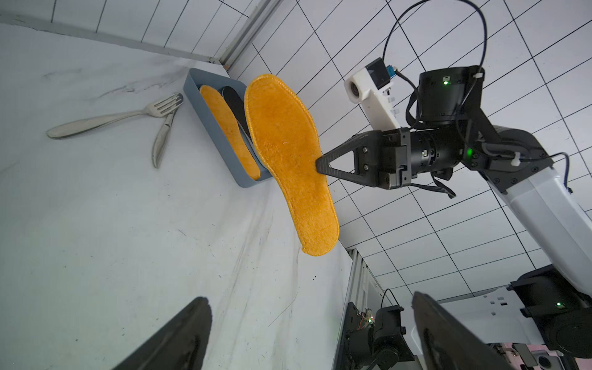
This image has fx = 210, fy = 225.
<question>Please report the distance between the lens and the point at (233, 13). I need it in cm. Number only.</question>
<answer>52.9</answer>
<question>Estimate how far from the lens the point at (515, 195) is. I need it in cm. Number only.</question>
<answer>24.6</answer>
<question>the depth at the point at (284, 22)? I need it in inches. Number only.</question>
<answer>22.5</answer>
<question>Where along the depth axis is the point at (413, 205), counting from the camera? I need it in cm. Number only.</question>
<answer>62.0</answer>
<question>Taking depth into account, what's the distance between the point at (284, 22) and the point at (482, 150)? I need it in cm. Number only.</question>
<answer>56.7</answer>
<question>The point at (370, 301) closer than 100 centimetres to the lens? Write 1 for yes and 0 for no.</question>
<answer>1</answer>
